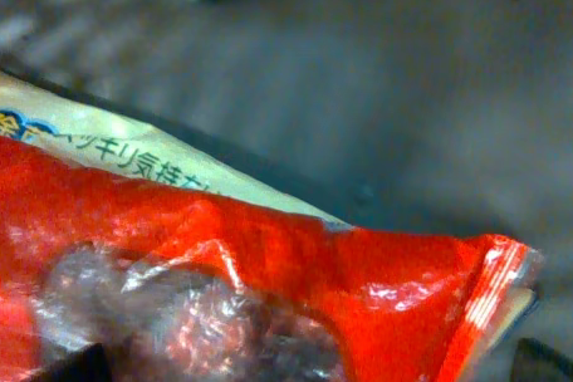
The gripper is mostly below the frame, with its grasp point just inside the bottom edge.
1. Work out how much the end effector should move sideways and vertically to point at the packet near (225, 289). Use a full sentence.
To aim the arm at the packet near (225, 289), jog it 2.0 cm left and 1.7 cm up.
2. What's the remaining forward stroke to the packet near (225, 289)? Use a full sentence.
In the gripper's forward direction, the gap from the tips to the packet near (225, 289) measures 0.6 cm.
